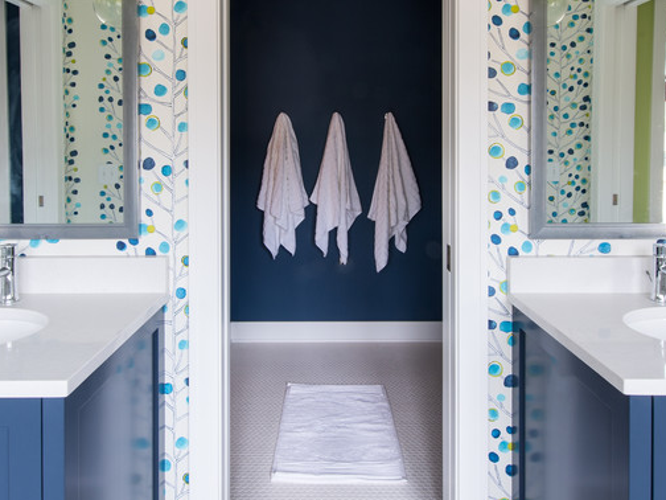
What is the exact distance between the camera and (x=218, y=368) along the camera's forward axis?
171 cm

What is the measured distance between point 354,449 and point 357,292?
1.54 metres

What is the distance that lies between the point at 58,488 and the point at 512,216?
1.27 metres

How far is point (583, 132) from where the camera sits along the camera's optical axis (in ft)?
5.26

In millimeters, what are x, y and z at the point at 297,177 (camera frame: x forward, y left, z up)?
(3670, 229, 484)

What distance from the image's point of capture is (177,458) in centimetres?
174

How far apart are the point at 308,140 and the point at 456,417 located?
7.85ft

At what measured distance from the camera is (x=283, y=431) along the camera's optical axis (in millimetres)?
2637

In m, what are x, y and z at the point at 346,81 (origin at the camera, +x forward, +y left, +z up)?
(3.66, -0.09, 1.13)

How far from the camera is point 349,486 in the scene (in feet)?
7.35

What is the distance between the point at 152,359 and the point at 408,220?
7.93 ft

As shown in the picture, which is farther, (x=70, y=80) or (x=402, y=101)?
(x=402, y=101)

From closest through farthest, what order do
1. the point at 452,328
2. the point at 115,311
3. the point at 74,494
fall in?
the point at 74,494 → the point at 115,311 → the point at 452,328

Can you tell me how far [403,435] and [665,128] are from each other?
167 centimetres

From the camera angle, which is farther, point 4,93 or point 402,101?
point 402,101

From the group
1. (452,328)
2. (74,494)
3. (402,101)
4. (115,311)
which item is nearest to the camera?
(74,494)

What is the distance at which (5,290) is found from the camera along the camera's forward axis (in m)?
1.53

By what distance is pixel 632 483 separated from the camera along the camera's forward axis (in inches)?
41.9

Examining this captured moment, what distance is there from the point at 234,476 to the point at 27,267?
1.17m

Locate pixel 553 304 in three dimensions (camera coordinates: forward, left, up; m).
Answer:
(1.50, -0.57, -0.13)

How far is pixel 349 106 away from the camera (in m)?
3.69

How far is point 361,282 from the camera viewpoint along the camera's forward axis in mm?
3914

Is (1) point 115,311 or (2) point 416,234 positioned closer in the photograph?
(1) point 115,311
